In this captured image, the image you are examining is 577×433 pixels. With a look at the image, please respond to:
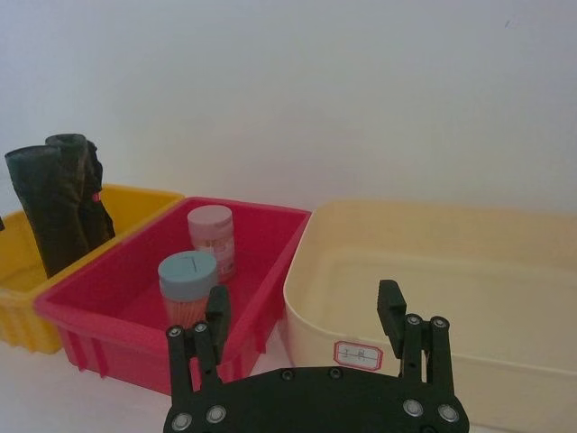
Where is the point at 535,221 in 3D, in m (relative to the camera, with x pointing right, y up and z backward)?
(0.293, -0.006, -0.419)

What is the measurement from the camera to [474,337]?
0.346 metres

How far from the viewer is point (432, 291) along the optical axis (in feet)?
1.334

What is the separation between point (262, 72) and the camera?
462 mm

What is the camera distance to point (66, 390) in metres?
0.292

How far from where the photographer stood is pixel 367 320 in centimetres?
37.2

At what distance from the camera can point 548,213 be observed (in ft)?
1.362

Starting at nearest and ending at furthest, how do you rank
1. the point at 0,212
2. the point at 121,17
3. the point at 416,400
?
1. the point at 416,400
2. the point at 121,17
3. the point at 0,212

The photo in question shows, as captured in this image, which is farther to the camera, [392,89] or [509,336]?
[392,89]

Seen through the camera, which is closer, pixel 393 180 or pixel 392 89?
pixel 392 89

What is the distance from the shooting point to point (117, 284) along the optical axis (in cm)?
36.0

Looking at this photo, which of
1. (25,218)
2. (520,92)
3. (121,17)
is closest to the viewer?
(520,92)

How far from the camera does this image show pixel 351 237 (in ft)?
1.544

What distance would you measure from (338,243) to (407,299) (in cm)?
11.7

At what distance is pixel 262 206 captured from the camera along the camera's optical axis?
45.3 cm

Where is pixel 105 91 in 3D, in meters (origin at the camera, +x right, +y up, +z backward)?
(-0.288, 0.194, -0.546)

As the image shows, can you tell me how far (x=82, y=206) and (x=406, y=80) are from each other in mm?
407

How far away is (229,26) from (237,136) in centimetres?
14.3

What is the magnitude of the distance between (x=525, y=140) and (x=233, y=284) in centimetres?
38.3

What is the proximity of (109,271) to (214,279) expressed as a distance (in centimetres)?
12.3

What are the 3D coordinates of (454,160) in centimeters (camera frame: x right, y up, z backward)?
(20.6, 7.1, -44.2)

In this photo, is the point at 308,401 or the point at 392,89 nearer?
the point at 308,401

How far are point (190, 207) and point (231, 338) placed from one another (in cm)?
26.0
